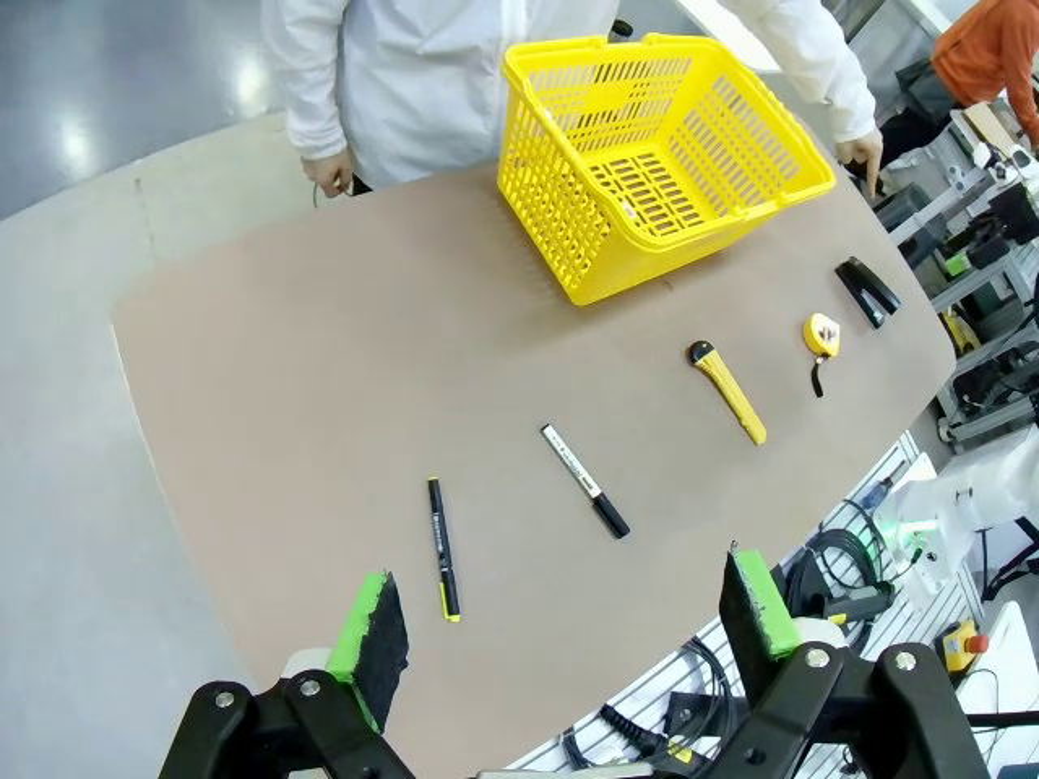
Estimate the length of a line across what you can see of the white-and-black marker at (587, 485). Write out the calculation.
Actual size ≈ 13.8 cm
Endpoints: (543, 426), (624, 536)
Size in the image = √((624 - 543)² + (536 - 426)²) = 137 px
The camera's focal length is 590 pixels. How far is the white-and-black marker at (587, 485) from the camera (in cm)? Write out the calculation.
Distance from the camera = focal length × actual size / size in the image = 590 × 13.8 / 137 = 59.4 cm
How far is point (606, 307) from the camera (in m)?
0.666
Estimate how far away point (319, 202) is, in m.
1.607
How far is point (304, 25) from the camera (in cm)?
52.2
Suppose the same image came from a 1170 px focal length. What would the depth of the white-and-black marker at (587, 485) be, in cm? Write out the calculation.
Distance from the camera = focal length × actual size / size in the image = 1170 × 13.8 / 137 = 117.9 cm
